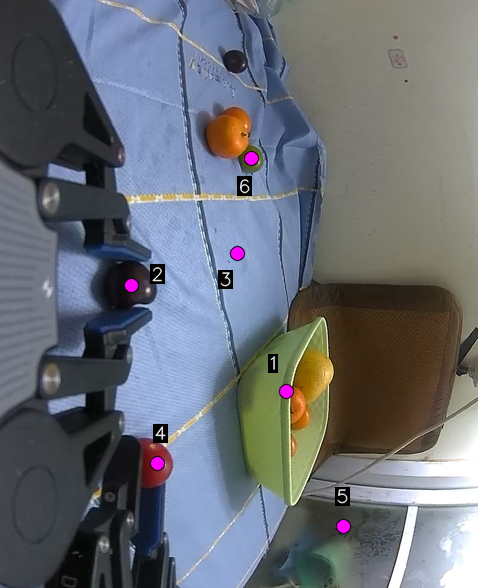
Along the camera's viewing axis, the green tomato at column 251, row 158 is 10.7 inches out.
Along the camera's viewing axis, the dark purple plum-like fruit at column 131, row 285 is 5.5 inches out.
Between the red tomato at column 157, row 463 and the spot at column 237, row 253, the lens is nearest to the red tomato at column 157, row 463.
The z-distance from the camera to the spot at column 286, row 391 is 9.0 inches.
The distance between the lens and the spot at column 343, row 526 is 18.8 inches.
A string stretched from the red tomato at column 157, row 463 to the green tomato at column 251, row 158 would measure 10.2 inches.
